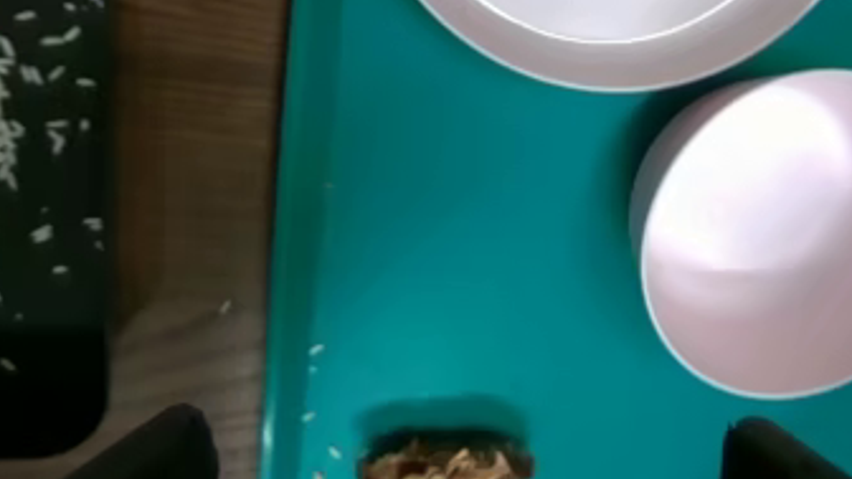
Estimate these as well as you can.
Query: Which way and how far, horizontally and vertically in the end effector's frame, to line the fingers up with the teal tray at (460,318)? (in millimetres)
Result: left by 5 millimeters / down by 125 millimeters
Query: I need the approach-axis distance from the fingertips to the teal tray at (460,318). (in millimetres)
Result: 191 millimeters
